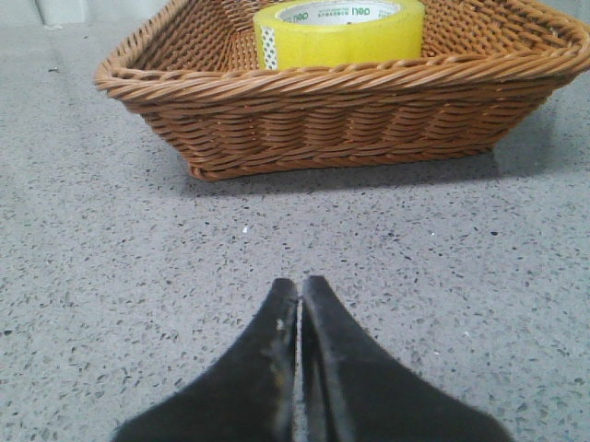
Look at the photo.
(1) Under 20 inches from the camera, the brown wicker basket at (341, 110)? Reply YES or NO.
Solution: YES.
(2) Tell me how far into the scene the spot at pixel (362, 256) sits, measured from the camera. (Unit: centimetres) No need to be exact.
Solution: 20 centimetres.
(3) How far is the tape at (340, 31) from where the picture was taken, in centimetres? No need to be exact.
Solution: 26 centimetres.
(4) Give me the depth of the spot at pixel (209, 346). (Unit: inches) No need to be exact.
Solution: 6 inches.
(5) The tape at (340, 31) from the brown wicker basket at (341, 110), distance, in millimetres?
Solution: 68 millimetres.
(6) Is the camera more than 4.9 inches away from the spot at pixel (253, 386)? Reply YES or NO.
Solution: NO.
